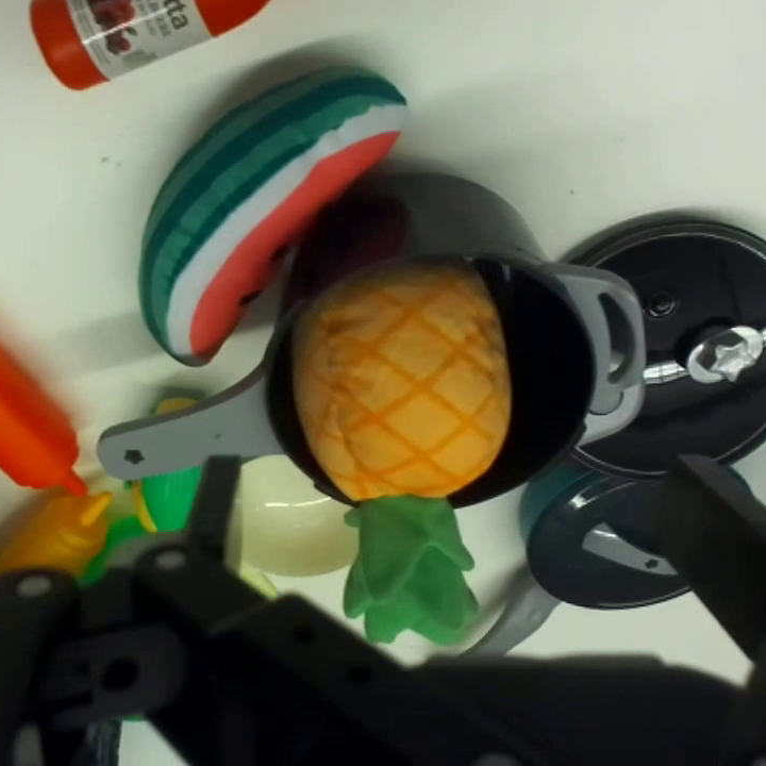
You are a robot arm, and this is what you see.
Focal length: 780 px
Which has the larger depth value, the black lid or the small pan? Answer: The small pan
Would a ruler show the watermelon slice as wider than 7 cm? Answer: No
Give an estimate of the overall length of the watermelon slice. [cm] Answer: About 11.9 cm
